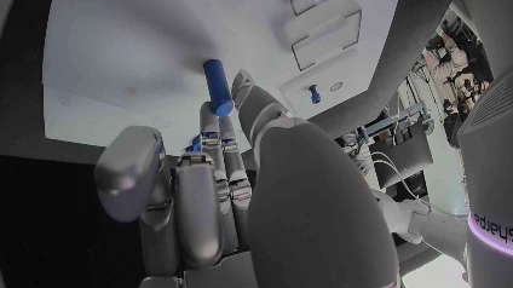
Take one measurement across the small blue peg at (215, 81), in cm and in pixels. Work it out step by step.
Real size: about 4.5 cm
Edge pixels: (210, 59), (225, 116)
Size in pixels = sqrt((225 - 210)^2 + (116 - 59)^2) = 59 px
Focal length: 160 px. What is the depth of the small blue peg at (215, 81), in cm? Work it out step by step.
Depth = focal length * real size / size in pixels = 160 * 4.5 / 59 = 12.2 cm
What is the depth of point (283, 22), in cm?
12.3
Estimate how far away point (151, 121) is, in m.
0.170
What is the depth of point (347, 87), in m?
0.267
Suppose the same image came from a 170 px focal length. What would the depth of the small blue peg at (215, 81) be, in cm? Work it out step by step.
Depth = focal length * real size / size in pixels = 170 * 4.5 / 59 = 13.0 cm
